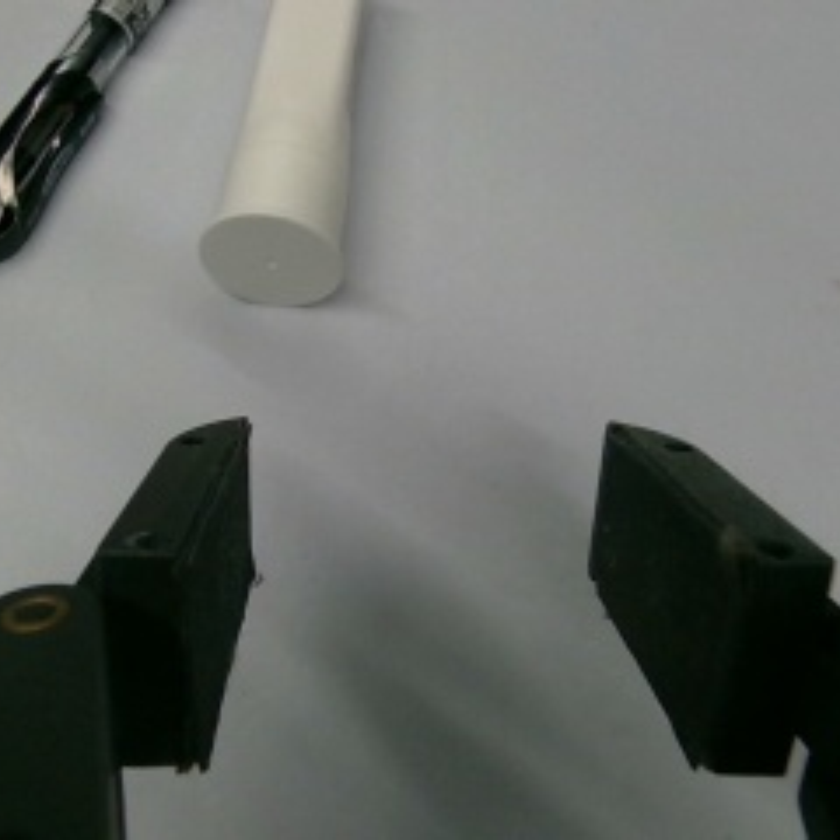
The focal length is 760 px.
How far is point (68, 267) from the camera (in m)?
0.15
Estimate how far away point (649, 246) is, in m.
0.16
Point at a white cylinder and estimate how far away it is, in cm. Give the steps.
Pixel: (292, 148)
Edges: (236, 147), (348, 156)
Span in the image = √((348 - 236)² + (156 - 147)²) = 112 px
Real span ≈ 2.1 cm
Depth = focal length × real span / span in the image = 760 × 2.1 / 112 = 14.2 cm
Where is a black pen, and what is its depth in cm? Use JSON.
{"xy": [29, 148], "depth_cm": 15.7}
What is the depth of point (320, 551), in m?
0.13
